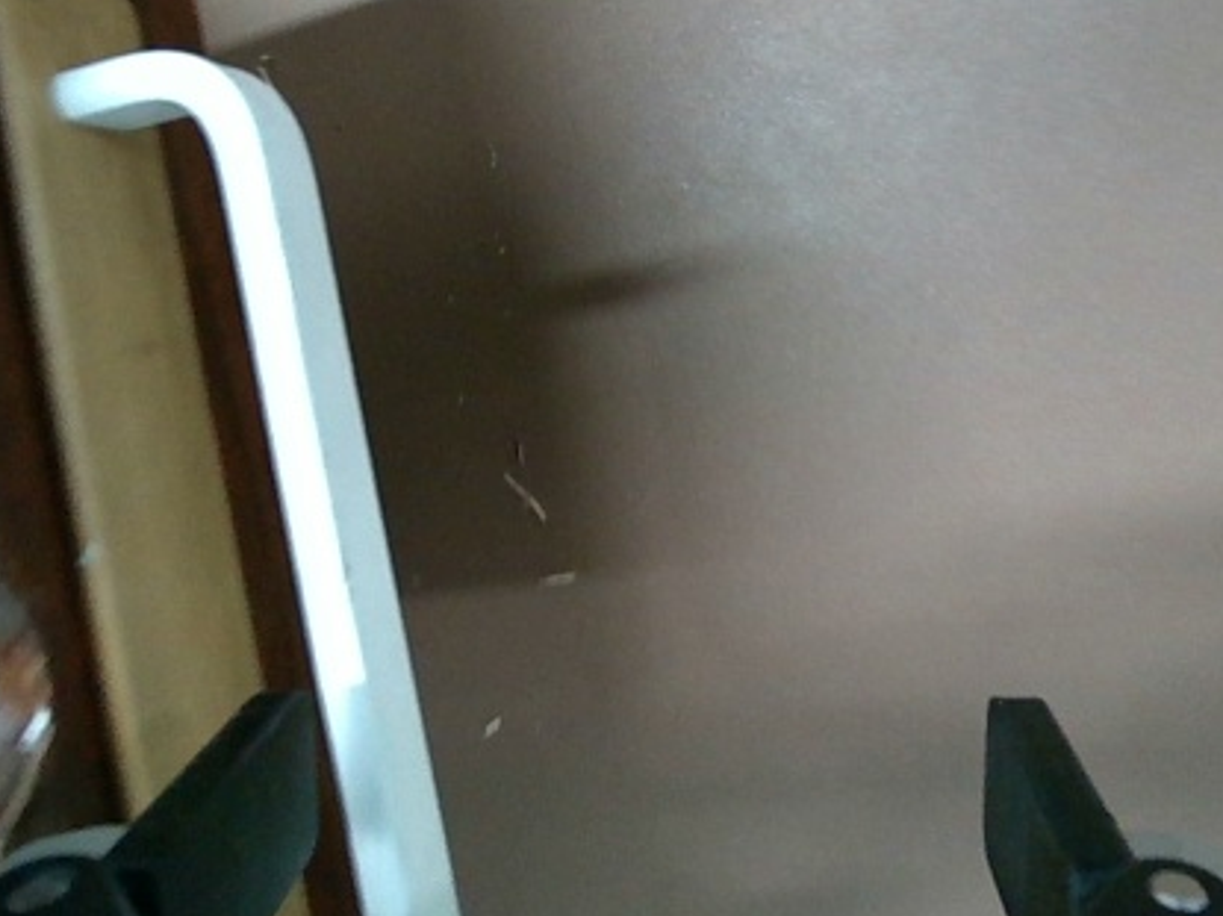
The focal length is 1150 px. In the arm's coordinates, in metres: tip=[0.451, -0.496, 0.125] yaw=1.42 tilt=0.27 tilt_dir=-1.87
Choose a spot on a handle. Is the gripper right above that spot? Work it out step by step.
Handle: pixel (157, 86)
Where the gripper would land: (822, 510)
Offset right in the picture ≈ -0.068 m
Offset up in the picture ≈ 0.094 m
Picture right, in the arm's axes = (cos(yaw), sin(yaw)) = (cos(1.42), sin(1.42)) = (0.150, 0.989)
Picture up, in the arm's axes = (-sin(yaw), cos(yaw)) = (-0.989, 0.150)
Move = offset right × picture right + offset up × picture up = -0.068 × (0.150, 0.989) + 0.094 × (-0.989, 0.150) = (-0.103, -0.053) m
Goal = tip + move = (0.451, -0.496) + (-0.103, -0.053) = (0.348, -0.549) m
Length of the move = √((-0.103)² + (-0.053)²) = 0.116 m
Lined up (within 0.02 m)? 0.116 ≥ 0.02, so no
